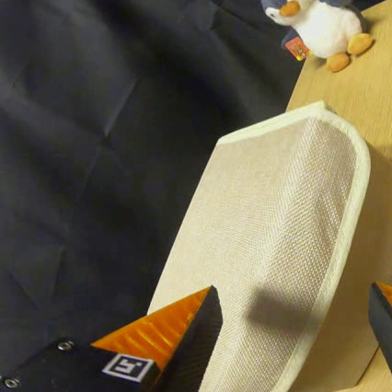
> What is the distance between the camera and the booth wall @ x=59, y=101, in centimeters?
79.3 centimeters
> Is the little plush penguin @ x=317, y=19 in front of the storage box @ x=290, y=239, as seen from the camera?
nope
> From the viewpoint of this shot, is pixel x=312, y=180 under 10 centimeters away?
nope
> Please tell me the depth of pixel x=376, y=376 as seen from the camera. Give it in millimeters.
221 millimeters
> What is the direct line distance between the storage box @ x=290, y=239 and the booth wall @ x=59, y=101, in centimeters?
84.9 centimeters
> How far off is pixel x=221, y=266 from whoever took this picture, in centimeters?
22.2 centimeters
